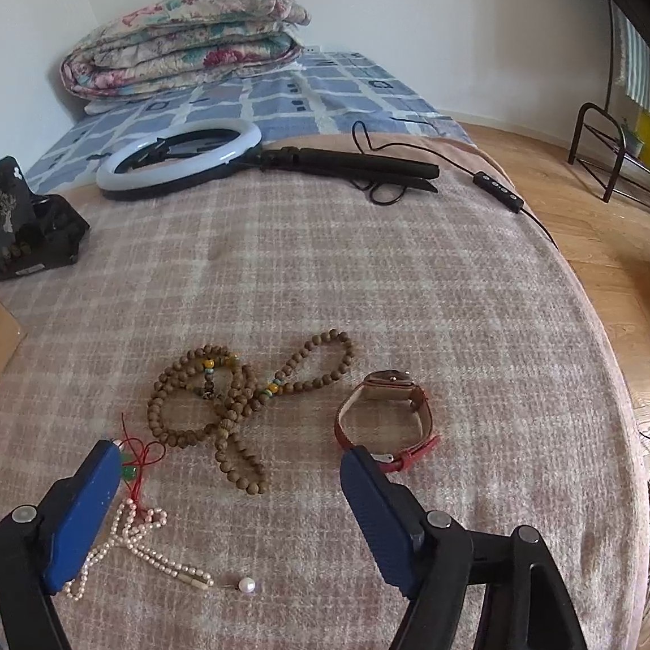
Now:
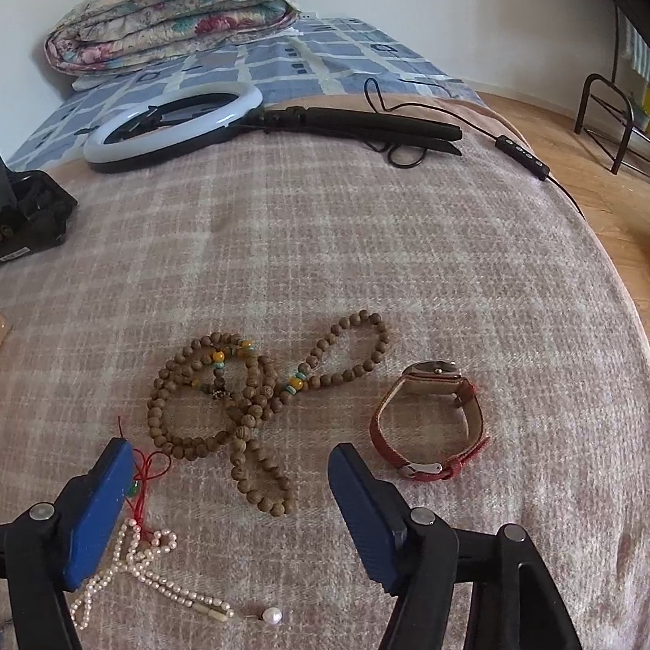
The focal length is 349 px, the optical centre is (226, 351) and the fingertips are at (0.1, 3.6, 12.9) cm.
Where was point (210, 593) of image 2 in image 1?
[193, 564]
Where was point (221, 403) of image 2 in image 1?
[210, 402]
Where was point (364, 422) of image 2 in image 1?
[329, 422]
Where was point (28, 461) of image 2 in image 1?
[38, 450]
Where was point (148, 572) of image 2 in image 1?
[140, 545]
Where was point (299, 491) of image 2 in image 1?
[272, 477]
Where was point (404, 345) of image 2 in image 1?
[367, 359]
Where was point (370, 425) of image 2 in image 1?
[334, 424]
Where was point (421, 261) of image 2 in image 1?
[388, 288]
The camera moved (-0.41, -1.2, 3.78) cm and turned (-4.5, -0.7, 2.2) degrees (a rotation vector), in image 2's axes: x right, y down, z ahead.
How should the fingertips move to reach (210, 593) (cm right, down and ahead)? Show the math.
Match in image 1: (193, 564)
Lens distortion: too large to triangulate
Depth by eye ≈ 14.3 cm
Right of the camera ≈ -0.8 cm
Down from the camera ≈ 12.0 cm
From the fingertips = (right, down, depth) − fingertips = (-0.8, 12.0, 14.3) − (0.1, 3.6, 12.9) = (-0.9, 8.4, 1.4) cm
Between the fingers? no
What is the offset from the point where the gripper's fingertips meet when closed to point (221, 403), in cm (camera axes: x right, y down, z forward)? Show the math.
Match in image 1: (210, 402)
Lens distortion: small
With the camera's turn undone = (210, 402) rotated by (4.5, 0.7, -2.2) degrees = (216, 375)
Shift in y = 375 − 403 = -28 px
Pixels from centre = 375 − 351 = 24 px
Depth = (focal length × move down − pixels from centre × move ahead) / shift = (349 × (-1.2) − 24 × 3.78) / (-28) = (-418.8 − 90.72) / (-28) = -509.52 / (-28) = 18.2 cm
Right of the camera = (x − centre x) × depth / focal length = (221 − 226) × 18.2 / 349 = -0.3 cm
Down from the camera = (y − centre y) × depth / focal length = (403 − 351) × 18.2 / 349 = 2.7 cm
From the fingertips = (right, down, depth) − fingertips = (-0.3, 2.7, 18.2) − (0.1, 3.6, 12.9) = (-0.4, -0.9, 5.3) cm
Between the fingers? no
